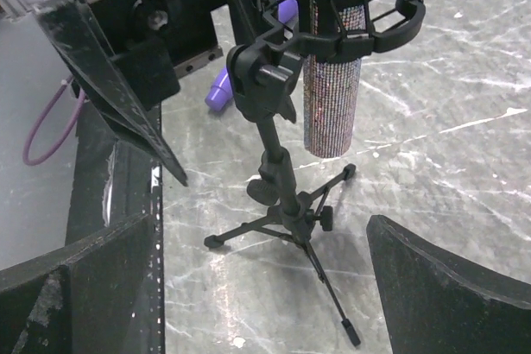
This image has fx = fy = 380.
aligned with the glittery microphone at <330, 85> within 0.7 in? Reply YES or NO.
NO
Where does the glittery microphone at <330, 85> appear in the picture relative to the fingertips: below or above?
Above
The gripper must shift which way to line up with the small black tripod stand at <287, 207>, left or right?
Right
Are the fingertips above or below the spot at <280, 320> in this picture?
Above
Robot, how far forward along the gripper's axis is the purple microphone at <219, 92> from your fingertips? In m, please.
0.317 m
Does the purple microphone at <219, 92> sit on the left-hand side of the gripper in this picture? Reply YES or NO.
YES
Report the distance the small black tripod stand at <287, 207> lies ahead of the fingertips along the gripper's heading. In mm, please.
84 mm
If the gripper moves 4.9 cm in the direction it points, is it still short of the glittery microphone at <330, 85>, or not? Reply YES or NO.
YES
